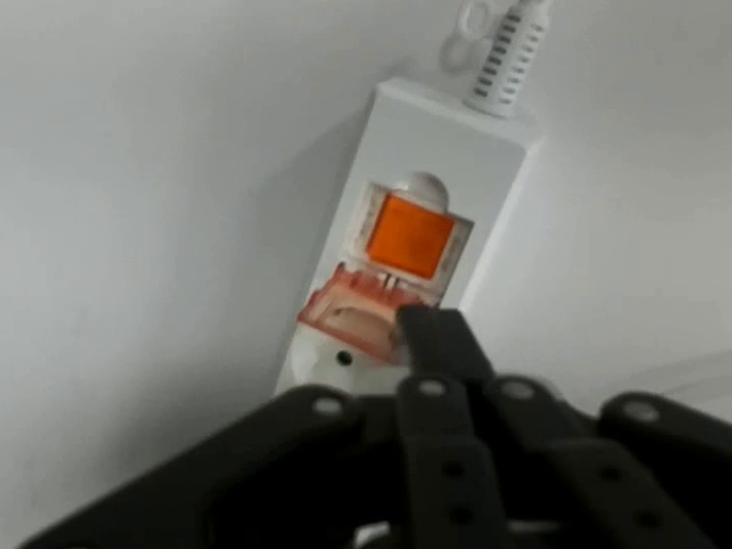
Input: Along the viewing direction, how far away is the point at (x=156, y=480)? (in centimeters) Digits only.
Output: 10
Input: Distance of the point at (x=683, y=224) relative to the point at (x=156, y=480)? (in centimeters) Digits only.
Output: 19
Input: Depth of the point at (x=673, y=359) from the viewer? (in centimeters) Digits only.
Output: 24
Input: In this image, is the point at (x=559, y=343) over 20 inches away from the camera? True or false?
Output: false
